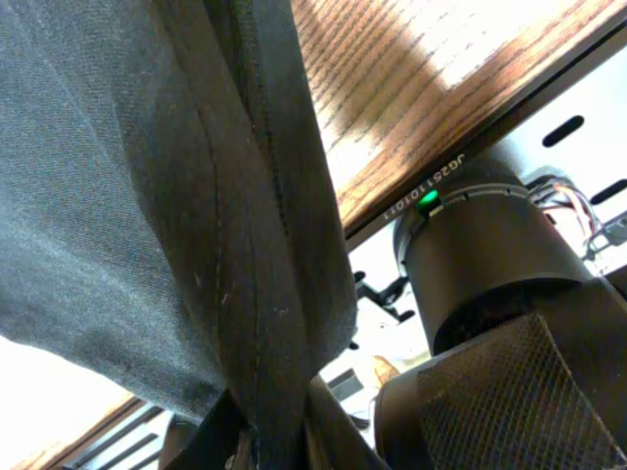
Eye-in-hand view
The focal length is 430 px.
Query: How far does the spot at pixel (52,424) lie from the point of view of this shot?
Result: 0.359 metres.
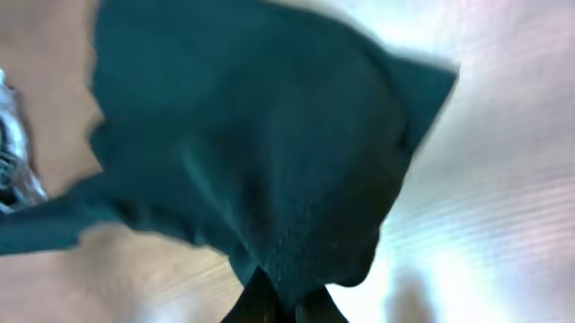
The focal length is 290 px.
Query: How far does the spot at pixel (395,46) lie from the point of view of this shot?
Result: 0.346 metres.
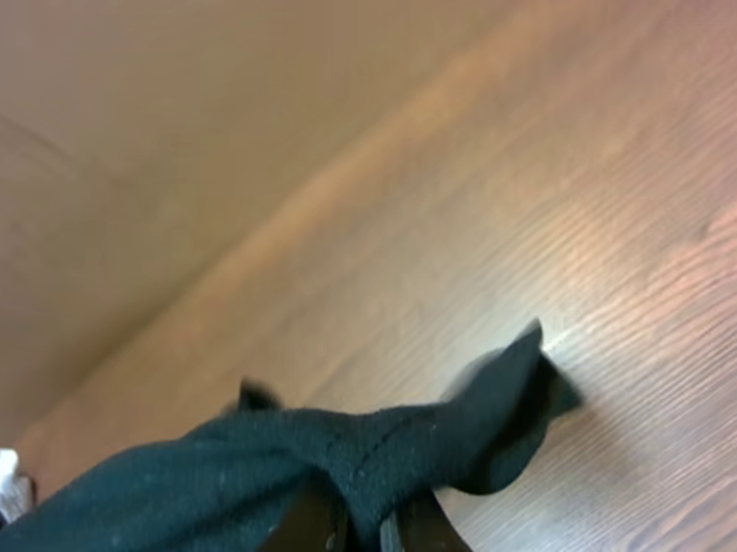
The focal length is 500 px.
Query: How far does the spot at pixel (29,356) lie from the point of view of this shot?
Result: 0.667 metres.
